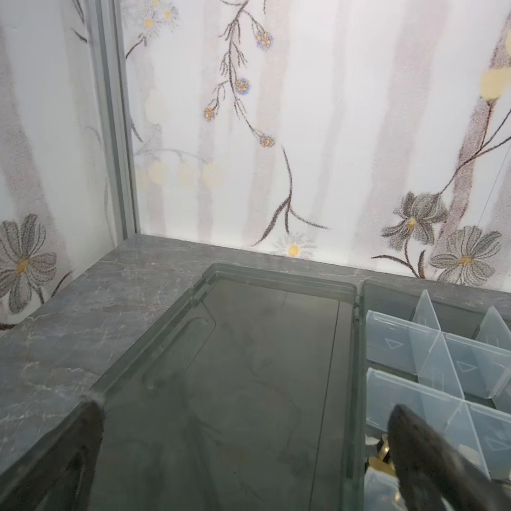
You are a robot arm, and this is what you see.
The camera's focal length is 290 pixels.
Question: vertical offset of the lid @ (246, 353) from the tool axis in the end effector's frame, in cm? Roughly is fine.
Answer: The TCP, moving up or down in gripper coordinates to center on the lid @ (246, 353), needs to go 13 cm down.

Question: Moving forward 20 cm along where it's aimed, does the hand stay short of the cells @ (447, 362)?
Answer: no

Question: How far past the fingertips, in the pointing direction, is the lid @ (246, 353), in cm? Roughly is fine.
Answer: 15 cm along the approach axis.

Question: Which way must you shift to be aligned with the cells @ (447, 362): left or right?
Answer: Right, no doubt.

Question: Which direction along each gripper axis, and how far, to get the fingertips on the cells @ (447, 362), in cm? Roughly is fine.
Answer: You'd move 17 cm to the right, 9 cm down and 11 cm forward.

